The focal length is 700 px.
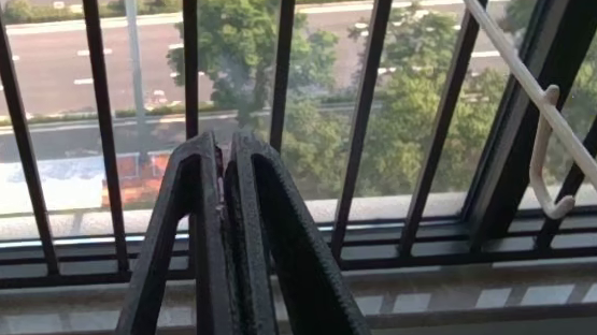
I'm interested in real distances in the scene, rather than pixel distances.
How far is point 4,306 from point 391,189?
71.2 centimetres

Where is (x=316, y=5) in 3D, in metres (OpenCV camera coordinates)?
(0.019, -0.213, 0.950)

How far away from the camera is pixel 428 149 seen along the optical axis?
45.78 inches

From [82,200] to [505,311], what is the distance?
30.25 inches

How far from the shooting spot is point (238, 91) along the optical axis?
1028mm

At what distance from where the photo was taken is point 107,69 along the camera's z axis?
3.117 ft

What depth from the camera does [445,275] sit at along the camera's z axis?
1.354 metres

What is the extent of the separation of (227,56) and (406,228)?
1.589ft

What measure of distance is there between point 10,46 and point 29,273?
46.0 cm

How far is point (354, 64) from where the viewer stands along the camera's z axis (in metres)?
1.032

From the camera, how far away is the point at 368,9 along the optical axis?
969mm

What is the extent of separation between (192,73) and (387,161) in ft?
1.289

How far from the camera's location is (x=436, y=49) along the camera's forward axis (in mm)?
1046

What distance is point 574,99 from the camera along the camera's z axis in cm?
117.5

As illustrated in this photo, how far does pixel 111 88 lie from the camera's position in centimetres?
97.6

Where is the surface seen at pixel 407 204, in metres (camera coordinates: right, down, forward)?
(0.182, 0.065, 1.293)

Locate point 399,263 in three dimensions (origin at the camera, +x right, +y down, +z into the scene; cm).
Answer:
(17.2, 17.3, 131.4)
